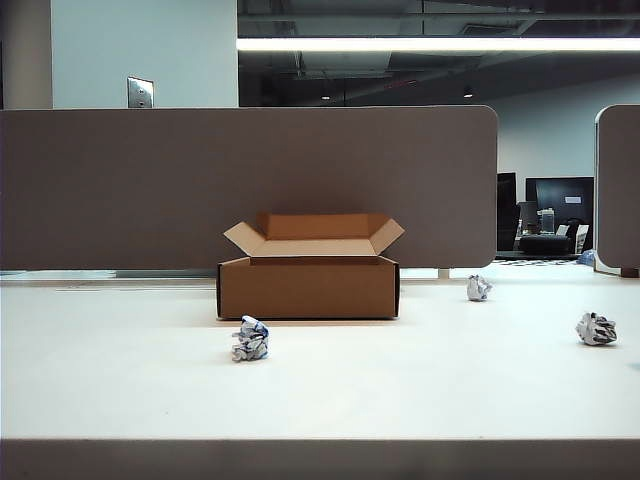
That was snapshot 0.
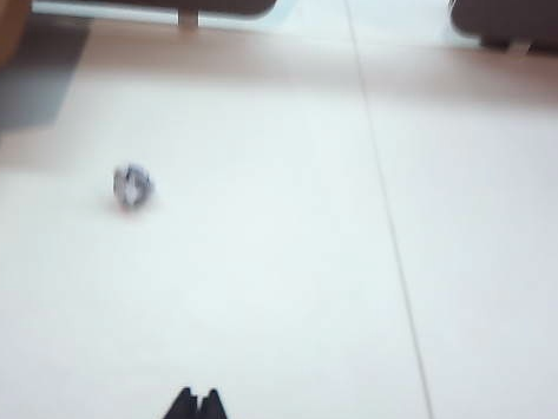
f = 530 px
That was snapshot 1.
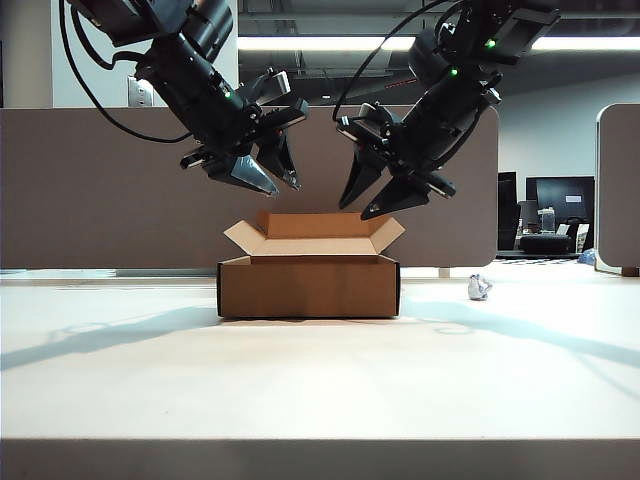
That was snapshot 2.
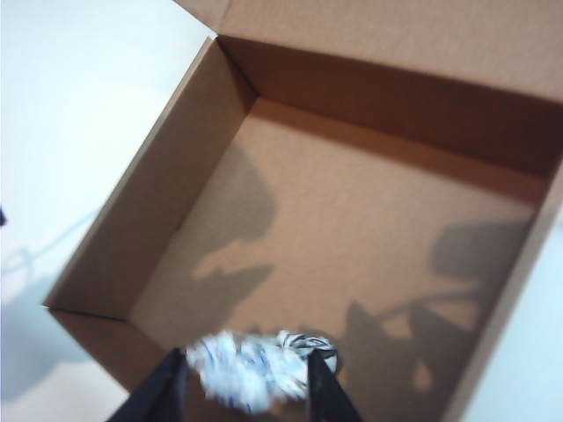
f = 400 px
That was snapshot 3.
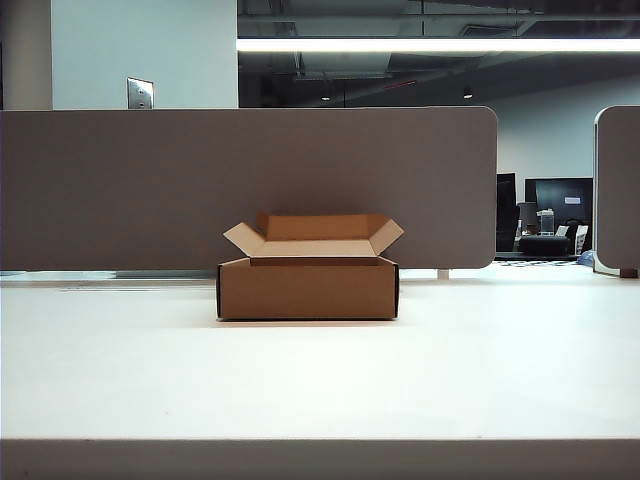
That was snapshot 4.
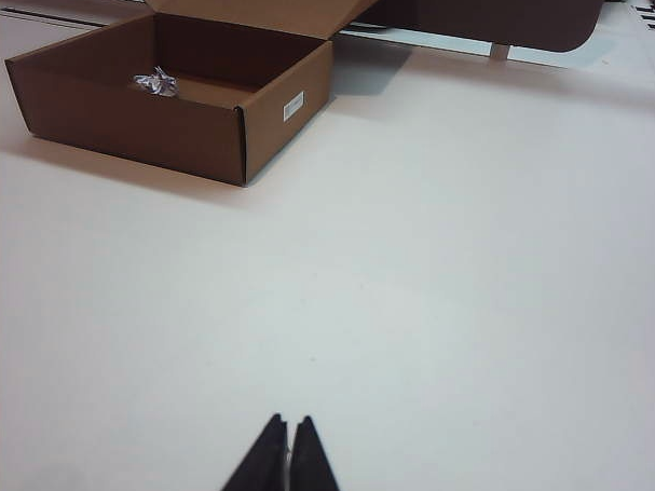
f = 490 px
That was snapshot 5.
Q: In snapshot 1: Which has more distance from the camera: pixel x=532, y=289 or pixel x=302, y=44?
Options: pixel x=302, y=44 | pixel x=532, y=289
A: pixel x=302, y=44
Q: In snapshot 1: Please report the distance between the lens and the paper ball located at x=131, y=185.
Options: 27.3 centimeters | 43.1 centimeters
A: 43.1 centimeters
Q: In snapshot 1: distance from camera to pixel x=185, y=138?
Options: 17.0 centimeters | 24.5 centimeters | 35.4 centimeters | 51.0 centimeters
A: 51.0 centimeters
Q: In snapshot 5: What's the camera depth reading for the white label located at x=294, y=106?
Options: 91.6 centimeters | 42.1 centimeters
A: 42.1 centimeters
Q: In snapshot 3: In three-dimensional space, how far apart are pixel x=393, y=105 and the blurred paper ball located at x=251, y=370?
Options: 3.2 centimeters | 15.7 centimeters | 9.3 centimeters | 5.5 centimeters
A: 15.7 centimeters
